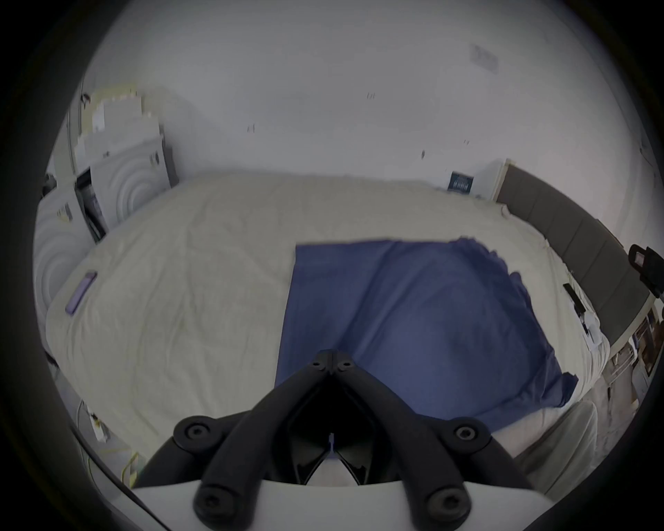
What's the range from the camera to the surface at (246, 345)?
approx. 25.4 cm

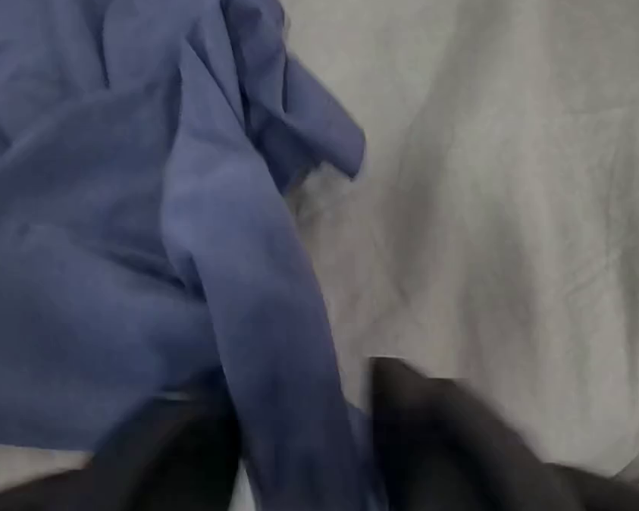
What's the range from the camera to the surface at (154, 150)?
approx. 22.4 cm

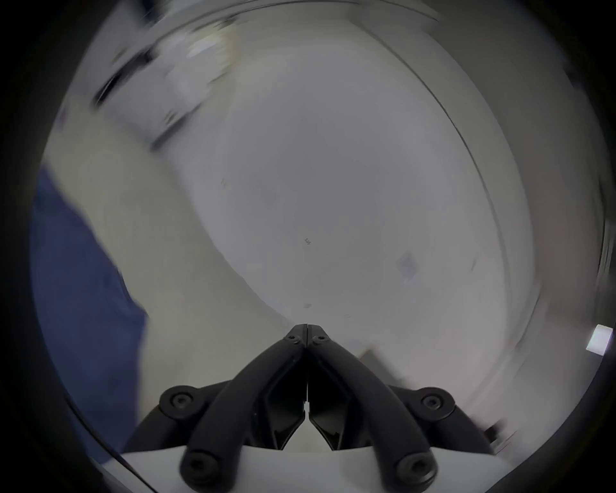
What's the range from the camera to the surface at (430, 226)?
approx. 134.8 cm

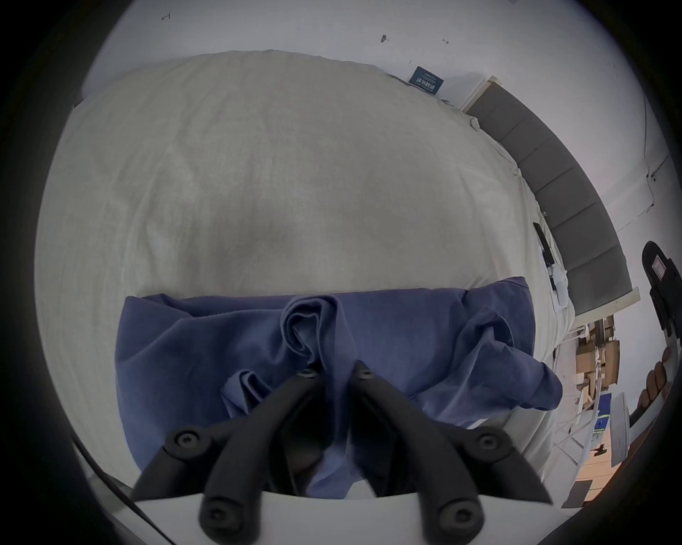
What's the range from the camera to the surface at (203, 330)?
approx. 10.7 cm

